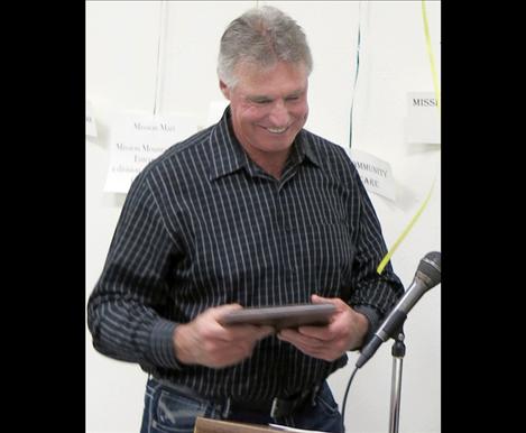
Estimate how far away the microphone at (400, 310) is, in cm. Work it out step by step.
Edges: (436, 251), (359, 369)
Physical size parallel to the image plane ≈ 23.4 cm
Size in the image = √((436 - 359)² + (369 - 251)²) = 141 px
Focal length ≈ 1690 px
Distance from the camera = focal length × physical size / size in the image = 1690 × 23.4 / 141 = 280.5 cm
